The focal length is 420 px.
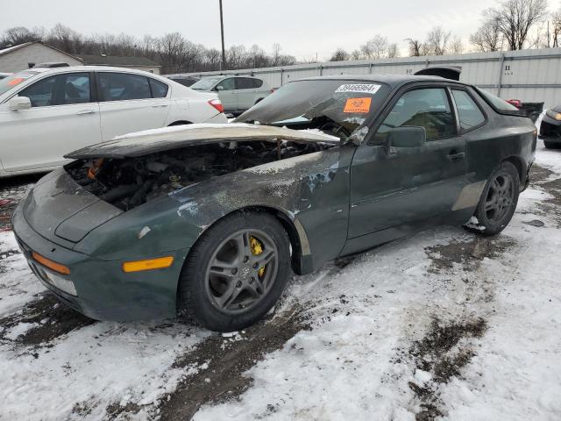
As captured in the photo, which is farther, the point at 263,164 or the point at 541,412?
the point at 263,164

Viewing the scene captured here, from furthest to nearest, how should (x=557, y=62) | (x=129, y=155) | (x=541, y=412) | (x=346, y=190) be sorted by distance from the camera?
(x=557, y=62)
(x=346, y=190)
(x=129, y=155)
(x=541, y=412)

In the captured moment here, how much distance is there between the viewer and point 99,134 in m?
5.56

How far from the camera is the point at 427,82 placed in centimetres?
327

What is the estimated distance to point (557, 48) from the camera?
14562 mm

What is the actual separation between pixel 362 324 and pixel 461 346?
54 cm

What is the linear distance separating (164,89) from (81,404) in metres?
5.16

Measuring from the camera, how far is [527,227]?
420 centimetres

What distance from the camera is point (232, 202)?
221cm

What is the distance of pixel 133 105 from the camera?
5.84 metres

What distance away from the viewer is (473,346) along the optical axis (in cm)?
229

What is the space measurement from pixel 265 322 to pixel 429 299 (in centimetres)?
112

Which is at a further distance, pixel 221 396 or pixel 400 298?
pixel 400 298

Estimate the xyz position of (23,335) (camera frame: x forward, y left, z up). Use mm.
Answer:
(2367, 1455, -706)

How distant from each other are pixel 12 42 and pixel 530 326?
8800 centimetres

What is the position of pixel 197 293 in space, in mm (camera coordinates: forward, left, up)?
(2156, 427, -427)

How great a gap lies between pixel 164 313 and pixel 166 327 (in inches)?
13.9

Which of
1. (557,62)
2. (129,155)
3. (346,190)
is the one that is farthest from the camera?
(557,62)

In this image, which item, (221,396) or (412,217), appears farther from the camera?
(412,217)

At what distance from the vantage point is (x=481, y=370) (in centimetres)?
209

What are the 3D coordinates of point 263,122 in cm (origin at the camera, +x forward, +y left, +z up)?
(346, 14, 73)

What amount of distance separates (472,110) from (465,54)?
51.0 ft

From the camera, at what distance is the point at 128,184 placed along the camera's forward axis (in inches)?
102
